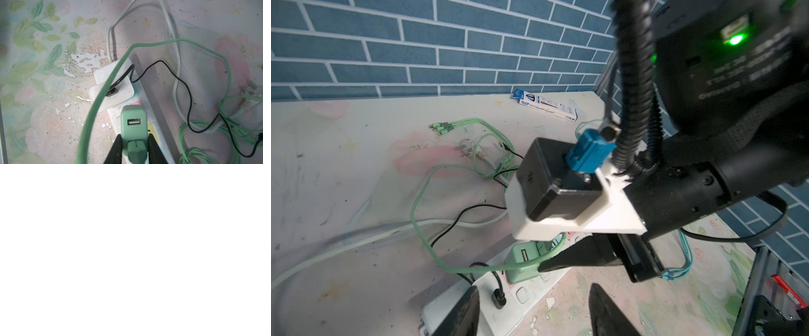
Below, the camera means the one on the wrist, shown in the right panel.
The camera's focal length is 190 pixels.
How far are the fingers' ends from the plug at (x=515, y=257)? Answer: Something like 0.094 m.
